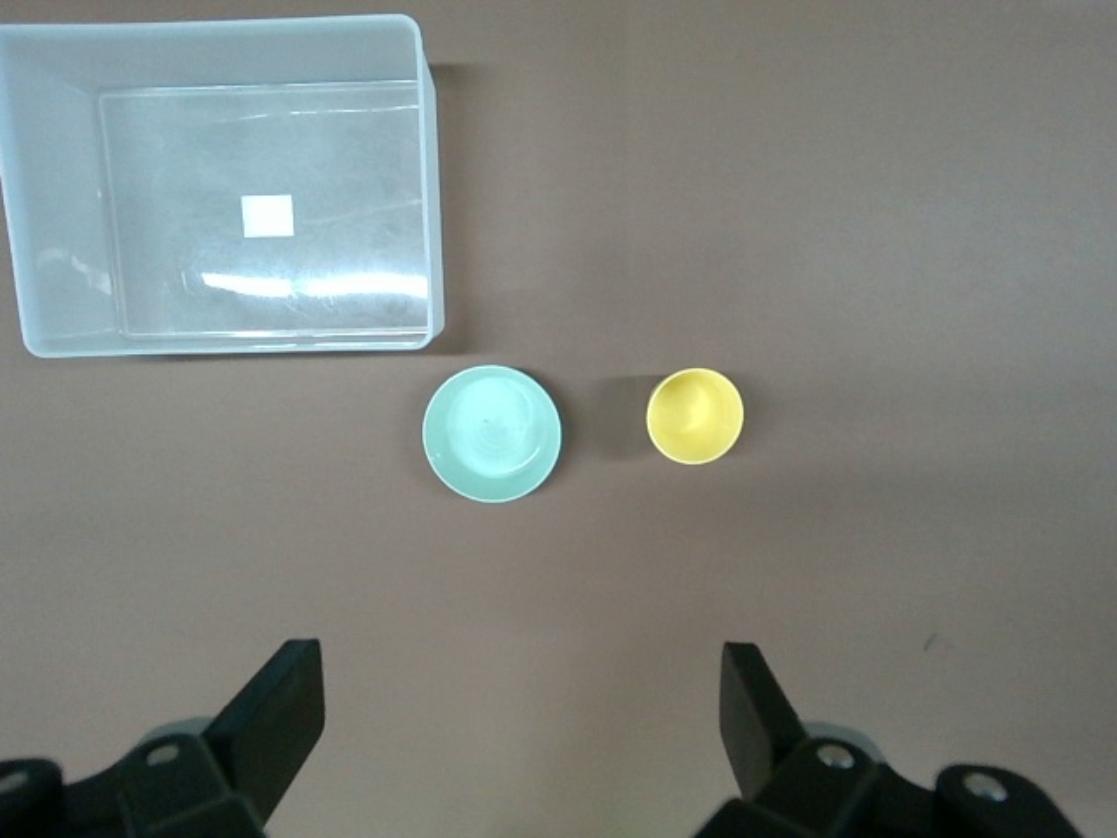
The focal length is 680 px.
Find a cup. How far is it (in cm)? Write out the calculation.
Pixel: (695, 416)
Edge pixels: (646, 417), (744, 417)
Span in the image = 744 - 646 = 98 px
Real span: about 8.3 cm
Depth = focal length * real span / span in the image = 680 * 8.3 / 98 = 57.6 cm
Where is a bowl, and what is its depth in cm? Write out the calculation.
Pixel: (493, 432)
Edge pixels: (423, 434), (562, 434)
Span in the image = 562 - 423 = 139 px
Real span: about 12.4 cm
Depth = focal length * real span / span in the image = 680 * 12.4 / 139 = 60.7 cm
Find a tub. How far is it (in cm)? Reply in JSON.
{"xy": [431, 192], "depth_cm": 53.0}
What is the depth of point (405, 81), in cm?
58.0
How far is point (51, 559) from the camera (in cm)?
64.6
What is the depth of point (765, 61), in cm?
57.4
